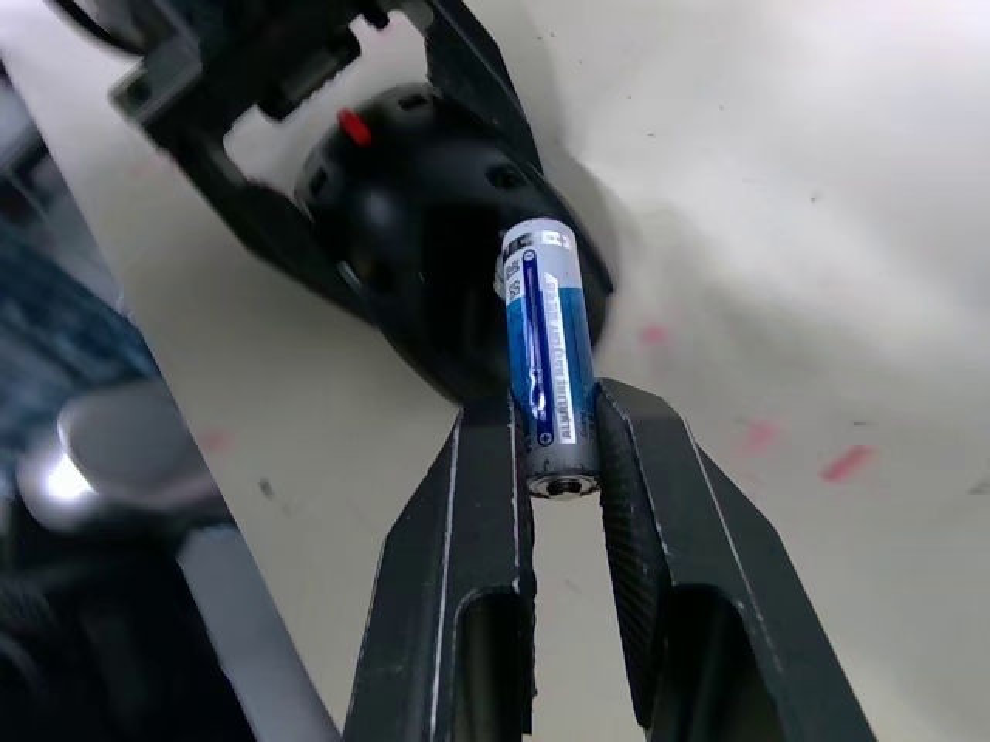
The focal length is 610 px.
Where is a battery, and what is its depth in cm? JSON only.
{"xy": [551, 371], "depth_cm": 9.8}
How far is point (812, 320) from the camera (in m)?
0.155
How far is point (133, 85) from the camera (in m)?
0.150
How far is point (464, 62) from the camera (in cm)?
16.5
